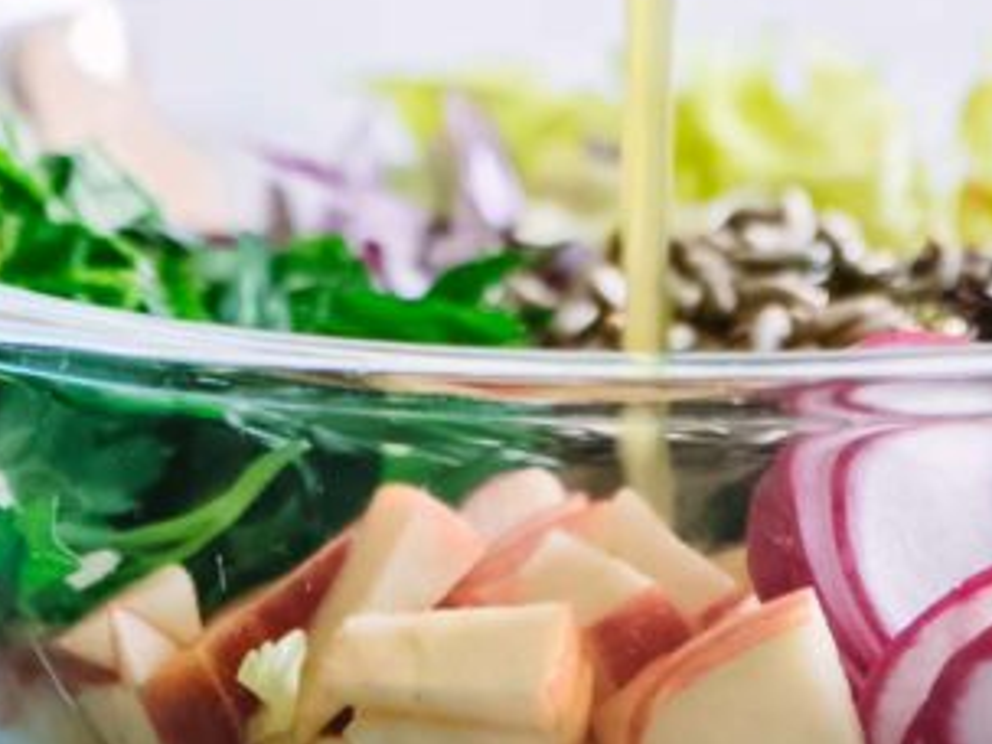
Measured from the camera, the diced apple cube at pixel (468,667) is 662 mm away.
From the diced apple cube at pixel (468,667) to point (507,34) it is 237 mm.
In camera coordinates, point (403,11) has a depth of 884 mm.
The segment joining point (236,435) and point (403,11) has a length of 219 mm.
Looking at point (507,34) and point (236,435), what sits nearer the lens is point (236,435).
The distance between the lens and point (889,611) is 654 mm.
